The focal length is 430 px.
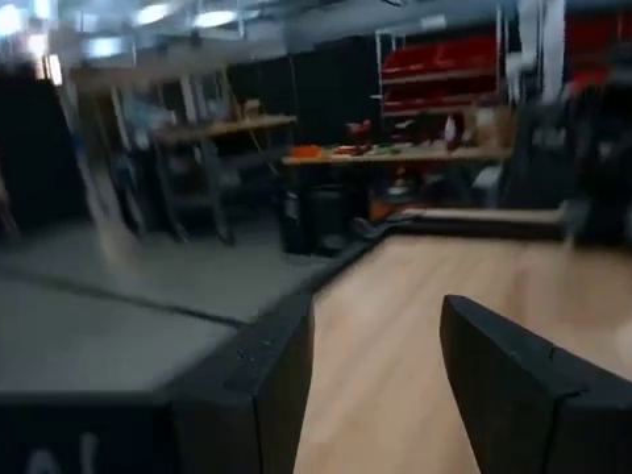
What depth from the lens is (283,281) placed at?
3.031 m

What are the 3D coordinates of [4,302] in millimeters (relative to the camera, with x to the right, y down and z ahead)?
(-2245, 472, 3212)

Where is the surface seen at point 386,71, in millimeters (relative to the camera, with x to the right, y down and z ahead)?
(627, -1460, 3738)

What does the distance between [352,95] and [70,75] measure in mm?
2588

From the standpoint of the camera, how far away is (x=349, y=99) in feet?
13.072

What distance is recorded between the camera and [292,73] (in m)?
4.249

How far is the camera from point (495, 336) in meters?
0.078

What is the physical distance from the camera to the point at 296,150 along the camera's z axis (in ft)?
11.844

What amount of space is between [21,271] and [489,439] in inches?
178.91

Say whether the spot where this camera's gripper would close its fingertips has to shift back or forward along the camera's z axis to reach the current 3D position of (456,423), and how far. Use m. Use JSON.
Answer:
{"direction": "forward", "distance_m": 0.220}

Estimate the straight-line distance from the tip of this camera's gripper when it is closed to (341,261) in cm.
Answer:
57.0

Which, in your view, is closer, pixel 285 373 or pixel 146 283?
pixel 285 373

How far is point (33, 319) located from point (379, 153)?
2.601 meters

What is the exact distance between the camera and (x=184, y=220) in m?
4.114

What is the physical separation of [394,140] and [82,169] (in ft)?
9.785

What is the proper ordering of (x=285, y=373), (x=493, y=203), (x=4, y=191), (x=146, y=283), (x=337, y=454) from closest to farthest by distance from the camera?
1. (x=285, y=373)
2. (x=337, y=454)
3. (x=493, y=203)
4. (x=146, y=283)
5. (x=4, y=191)

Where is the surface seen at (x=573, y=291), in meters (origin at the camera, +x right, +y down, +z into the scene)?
(0.322, 0.068, 0.508)

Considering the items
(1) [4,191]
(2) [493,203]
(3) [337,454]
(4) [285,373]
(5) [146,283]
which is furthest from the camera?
(1) [4,191]

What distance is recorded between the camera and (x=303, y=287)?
59.4cm

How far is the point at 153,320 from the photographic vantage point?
8.784 feet

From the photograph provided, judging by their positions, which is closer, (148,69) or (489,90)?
(489,90)

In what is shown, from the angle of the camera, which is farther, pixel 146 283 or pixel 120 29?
pixel 120 29

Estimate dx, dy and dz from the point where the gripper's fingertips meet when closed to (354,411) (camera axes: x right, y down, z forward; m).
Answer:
(0.016, 0.128, 0.249)

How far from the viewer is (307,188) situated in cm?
337.3

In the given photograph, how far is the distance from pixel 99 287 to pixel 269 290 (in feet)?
4.446

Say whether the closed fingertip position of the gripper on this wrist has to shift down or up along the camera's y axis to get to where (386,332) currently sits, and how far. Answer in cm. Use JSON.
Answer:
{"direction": "down", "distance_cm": 8.7}

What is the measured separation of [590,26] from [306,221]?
241.4 centimetres
